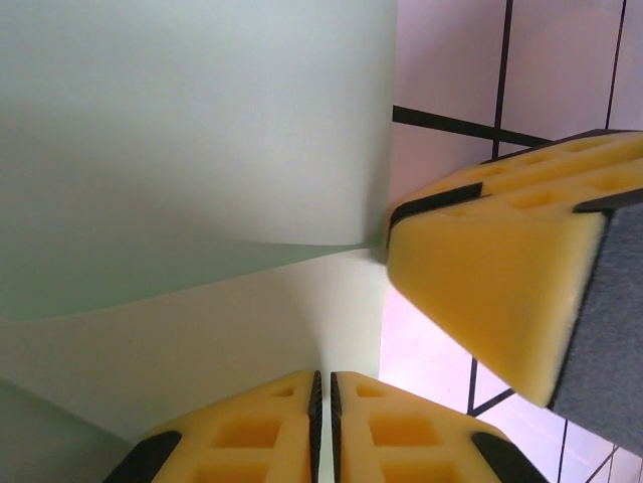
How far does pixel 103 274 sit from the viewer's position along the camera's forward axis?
0.210ft

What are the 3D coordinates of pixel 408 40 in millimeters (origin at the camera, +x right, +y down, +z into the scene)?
(22, -51, 99)

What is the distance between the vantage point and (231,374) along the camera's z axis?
80 millimetres

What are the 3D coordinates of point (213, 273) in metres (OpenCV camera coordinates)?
(-0.020, 0.006, 0.076)

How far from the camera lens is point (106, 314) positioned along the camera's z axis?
0.213 feet

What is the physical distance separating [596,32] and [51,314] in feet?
0.708

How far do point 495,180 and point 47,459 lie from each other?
0.340ft

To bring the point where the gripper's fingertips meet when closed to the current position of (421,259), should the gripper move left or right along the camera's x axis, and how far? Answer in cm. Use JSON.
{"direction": "right", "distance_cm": 2.0}

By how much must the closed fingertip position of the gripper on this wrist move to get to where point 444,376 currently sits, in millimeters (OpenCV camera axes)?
(40, 10, 37)

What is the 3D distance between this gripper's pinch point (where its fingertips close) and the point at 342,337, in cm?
1.3

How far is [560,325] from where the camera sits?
0.063 metres

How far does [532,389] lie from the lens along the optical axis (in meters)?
0.068

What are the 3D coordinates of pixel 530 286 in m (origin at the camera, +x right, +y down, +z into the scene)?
(0.035, 0.007, 0.065)

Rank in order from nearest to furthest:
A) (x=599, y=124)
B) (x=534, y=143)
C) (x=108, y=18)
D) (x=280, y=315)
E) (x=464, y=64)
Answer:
(x=108, y=18)
(x=280, y=315)
(x=464, y=64)
(x=534, y=143)
(x=599, y=124)

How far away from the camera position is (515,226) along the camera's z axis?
6.6 centimetres

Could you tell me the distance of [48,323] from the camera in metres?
0.060

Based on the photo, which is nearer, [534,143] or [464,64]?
[464,64]

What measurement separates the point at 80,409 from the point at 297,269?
4.7 centimetres

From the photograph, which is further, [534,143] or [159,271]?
[534,143]

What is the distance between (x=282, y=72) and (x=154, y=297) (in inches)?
1.94

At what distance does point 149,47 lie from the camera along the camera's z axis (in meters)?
0.063

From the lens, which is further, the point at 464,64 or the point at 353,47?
the point at 464,64

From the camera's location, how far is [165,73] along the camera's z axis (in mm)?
65

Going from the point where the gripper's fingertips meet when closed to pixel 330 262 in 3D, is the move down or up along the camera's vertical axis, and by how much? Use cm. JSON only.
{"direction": "up", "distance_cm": 3.0}

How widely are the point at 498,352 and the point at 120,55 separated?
3.18 inches

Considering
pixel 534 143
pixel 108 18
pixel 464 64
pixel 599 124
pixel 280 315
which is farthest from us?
pixel 599 124

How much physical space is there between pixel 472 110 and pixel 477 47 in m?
0.018
